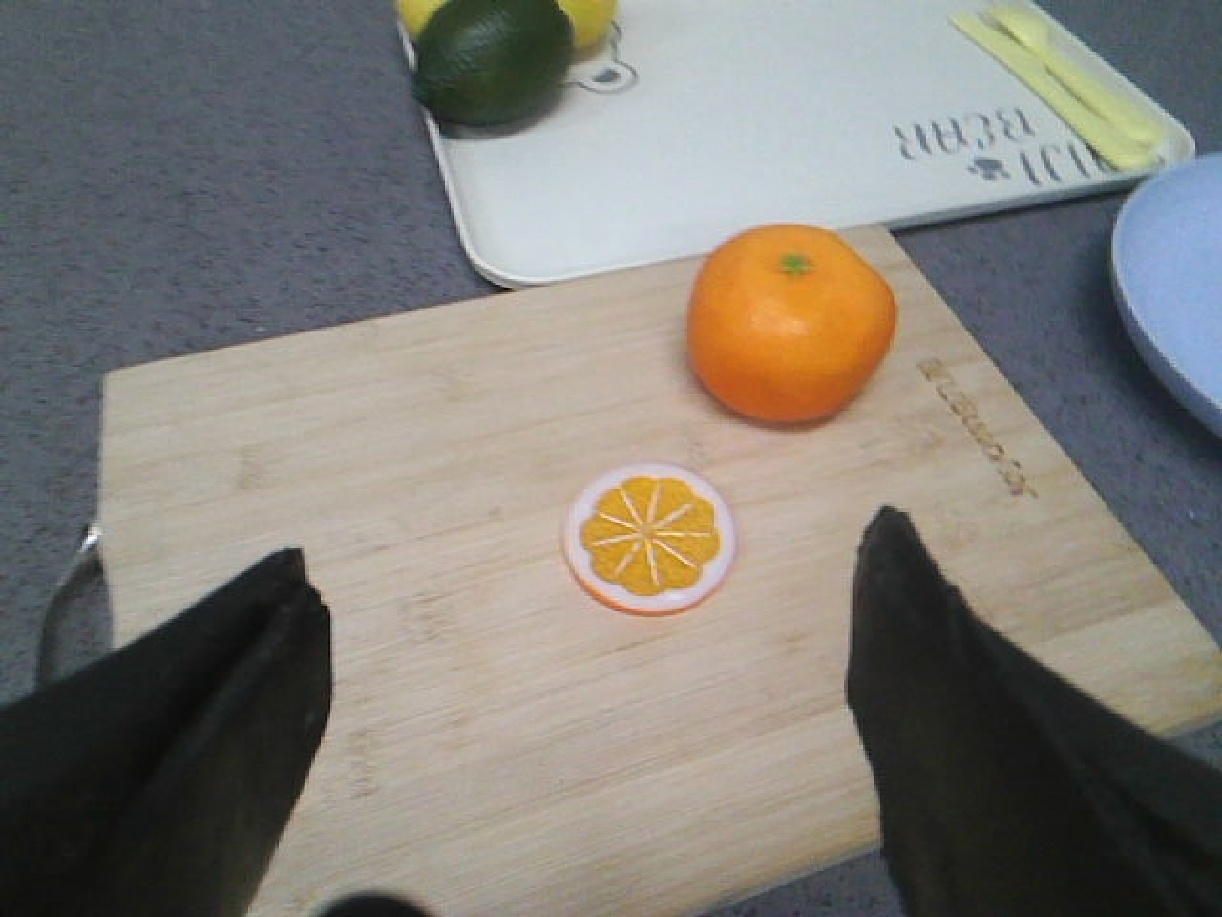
What does the orange at pixel [791, 314] measure across, in cm? Just the number. 7.2
Can you tell me which is farther away, the plate at pixel [1169, 224] or the orange at pixel [791, 314]? plate
